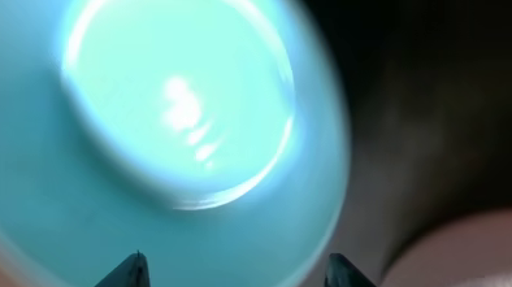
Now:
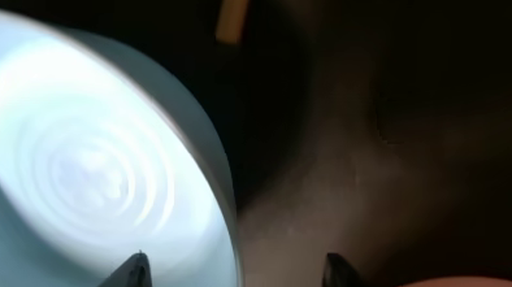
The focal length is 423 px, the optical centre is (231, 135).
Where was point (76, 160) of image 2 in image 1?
[157, 84]
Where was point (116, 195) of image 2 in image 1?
[193, 121]
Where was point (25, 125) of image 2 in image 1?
[112, 46]
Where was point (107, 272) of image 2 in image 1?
[175, 200]
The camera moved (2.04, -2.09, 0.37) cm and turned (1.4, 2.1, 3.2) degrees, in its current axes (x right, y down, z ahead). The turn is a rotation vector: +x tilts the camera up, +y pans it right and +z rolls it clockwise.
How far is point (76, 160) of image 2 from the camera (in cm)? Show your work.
Same point in image 1: (157, 84)
Lens distortion: small
Without the rotation = (157, 84) rotated by (-1.4, -2.1, -3.2) degrees = (139, 99)
Disparity in x = 139 - 76 = 63 px
Pixels from centre = 139 - 231 = -92 px
Depth = (focal length × move right - pixels from centre × move ahead) / disparity = (423 × 2.04 - (-92) × 0.37) / 63 = (862.92 - (-34.04)) / 63 = 896.96 / 63 = 14.2 cm
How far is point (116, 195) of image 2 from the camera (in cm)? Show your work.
Same point in image 1: (193, 121)
Lens distortion: small
Without the rotation = (193, 121) rotated by (-1.4, -2.1, -3.2) degrees = (177, 134)
Disparity in x = 177 - 116 = 61 px
Pixels from centre = 177 - 231 = -54 px
Depth = (focal length × move right - pixels from centre × move ahead) / disparity = (423 × 2.04 - (-54) × 0.37) / 61 = (862.92 - (-19.98)) / 61 = 882.9 / 61 = 14.5 cm
